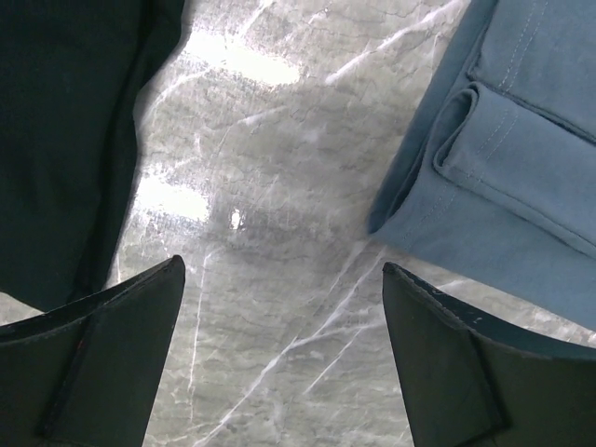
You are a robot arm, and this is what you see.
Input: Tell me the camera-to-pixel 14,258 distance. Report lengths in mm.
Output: 166 millimeters, roughly.
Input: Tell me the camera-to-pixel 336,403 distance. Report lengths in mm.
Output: 235 millimeters, roughly.
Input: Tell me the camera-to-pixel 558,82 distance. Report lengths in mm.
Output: 175 millimeters, roughly.
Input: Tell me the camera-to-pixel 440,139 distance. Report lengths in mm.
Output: 182 millimeters, roughly.
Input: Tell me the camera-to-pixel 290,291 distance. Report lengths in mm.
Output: 209 millimeters, roughly.
